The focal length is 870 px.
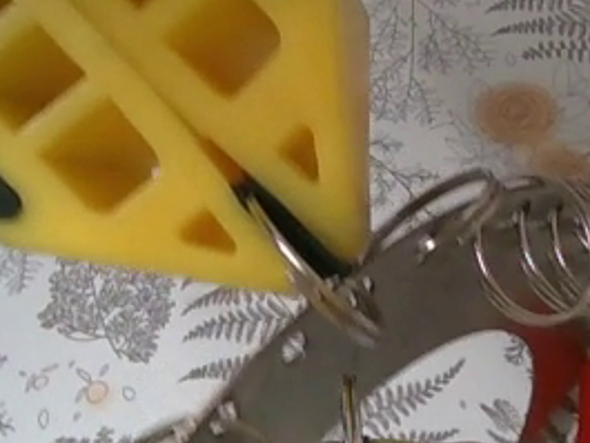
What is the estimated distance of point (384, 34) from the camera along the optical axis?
0.45m

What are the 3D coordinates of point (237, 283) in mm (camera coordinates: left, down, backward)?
(7, 7, -103)

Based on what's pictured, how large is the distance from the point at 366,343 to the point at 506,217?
27 mm

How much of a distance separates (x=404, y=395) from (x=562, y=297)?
216 millimetres

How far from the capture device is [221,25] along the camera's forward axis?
97 mm

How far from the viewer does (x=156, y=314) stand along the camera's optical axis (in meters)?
0.38

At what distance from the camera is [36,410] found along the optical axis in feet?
1.18

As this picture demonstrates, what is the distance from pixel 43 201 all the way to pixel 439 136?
32.3 cm

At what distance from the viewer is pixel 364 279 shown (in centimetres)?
11.1

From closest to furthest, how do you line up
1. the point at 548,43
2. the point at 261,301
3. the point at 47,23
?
the point at 47,23 < the point at 261,301 < the point at 548,43

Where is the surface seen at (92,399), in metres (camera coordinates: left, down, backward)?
(0.081, 0.071, -0.358)

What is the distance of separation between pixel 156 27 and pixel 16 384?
30.5cm

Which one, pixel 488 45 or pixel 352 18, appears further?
pixel 488 45

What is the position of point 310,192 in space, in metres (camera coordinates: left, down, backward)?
(-0.002, -0.003, -0.100)

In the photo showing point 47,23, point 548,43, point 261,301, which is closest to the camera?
point 47,23

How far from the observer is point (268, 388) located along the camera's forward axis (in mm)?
114

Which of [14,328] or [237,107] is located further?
[14,328]

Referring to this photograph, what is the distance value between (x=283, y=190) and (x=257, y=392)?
0.097 ft

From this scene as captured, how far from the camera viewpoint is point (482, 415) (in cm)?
32.4

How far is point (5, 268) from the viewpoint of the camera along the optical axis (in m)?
0.41

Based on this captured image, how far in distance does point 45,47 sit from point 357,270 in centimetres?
4.5

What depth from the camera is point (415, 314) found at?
0.12m

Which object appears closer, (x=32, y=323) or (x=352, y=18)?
(x=352, y=18)
